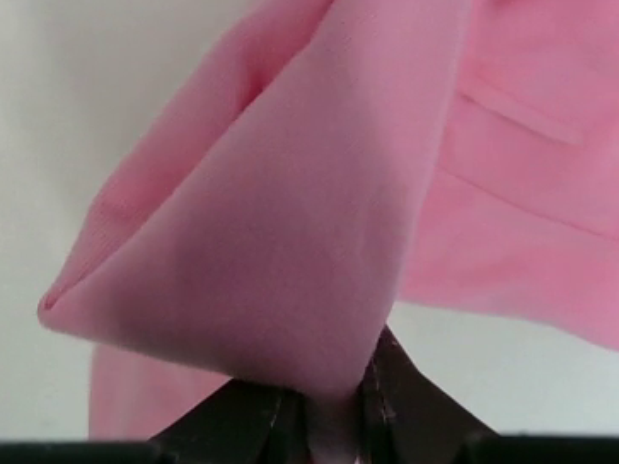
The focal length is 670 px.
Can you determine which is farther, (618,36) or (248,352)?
(618,36)

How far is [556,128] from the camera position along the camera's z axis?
0.27 meters

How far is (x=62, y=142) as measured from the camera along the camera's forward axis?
248 millimetres

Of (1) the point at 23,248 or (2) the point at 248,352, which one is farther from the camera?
(1) the point at 23,248

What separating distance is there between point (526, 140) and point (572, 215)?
0.05 meters

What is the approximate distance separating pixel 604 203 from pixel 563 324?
76mm

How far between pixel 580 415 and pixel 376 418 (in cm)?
36.2

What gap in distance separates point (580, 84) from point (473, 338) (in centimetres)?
14.3

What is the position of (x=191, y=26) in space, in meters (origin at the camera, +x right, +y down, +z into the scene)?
(-0.040, -0.071, 0.233)

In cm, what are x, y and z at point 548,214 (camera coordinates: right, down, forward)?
(10.4, -0.8, 28.8)

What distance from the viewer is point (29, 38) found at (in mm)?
226

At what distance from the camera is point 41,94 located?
0.778 ft

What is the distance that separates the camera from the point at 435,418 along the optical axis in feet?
0.28

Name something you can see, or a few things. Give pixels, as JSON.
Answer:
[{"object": "pink shirt", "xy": [304, 202]}]

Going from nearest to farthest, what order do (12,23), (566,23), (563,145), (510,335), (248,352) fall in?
1. (248,352)
2. (12,23)
3. (566,23)
4. (563,145)
5. (510,335)

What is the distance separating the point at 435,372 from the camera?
1.160 ft

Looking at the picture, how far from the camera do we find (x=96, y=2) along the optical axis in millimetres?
223

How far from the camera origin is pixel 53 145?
0.814ft
